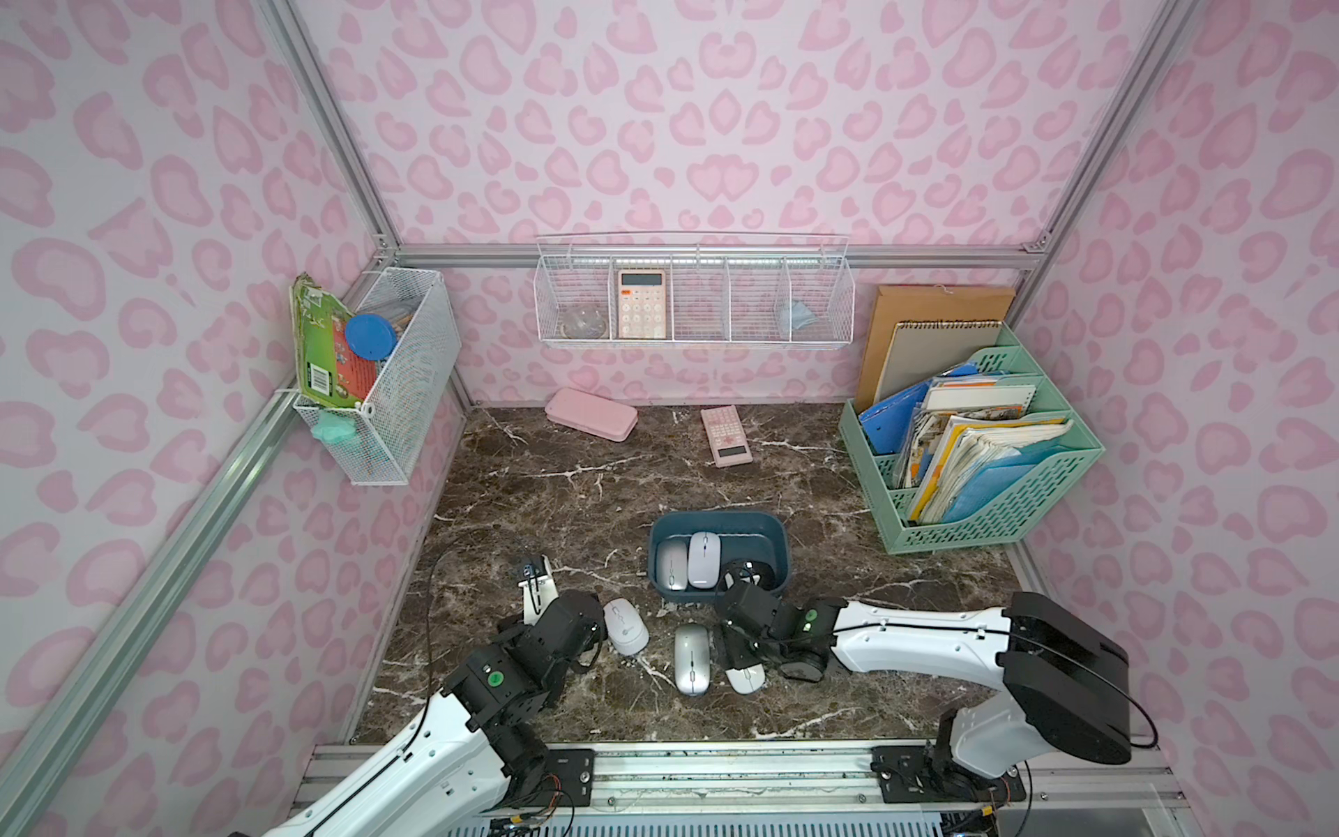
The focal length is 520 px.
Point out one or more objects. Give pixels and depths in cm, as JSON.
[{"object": "white mouse in box", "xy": [704, 548], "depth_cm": 95.9}, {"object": "dark teal storage box", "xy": [743, 534], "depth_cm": 100.6}, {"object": "silver grey mouse", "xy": [692, 643], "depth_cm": 88.2}, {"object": "black mouse", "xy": [756, 572], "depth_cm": 95.1}, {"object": "white round mouse", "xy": [628, 632], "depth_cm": 86.3}, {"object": "white slim mouse", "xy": [746, 681], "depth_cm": 81.6}]
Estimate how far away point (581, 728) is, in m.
0.80
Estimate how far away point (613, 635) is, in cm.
86.9
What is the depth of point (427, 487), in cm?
111.5
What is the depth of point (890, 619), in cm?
55.1
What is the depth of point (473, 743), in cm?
50.1
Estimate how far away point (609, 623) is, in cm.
88.1
